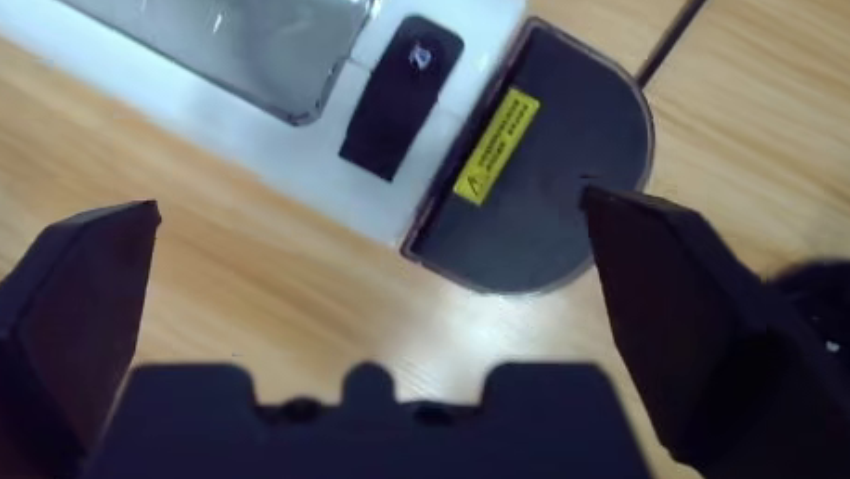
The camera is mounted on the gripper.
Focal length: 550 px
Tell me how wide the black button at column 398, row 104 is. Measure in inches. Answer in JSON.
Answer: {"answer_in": 0.8}
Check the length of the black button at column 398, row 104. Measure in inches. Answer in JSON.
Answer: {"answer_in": 1.8}
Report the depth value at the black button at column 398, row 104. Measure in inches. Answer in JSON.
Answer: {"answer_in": 6.4}
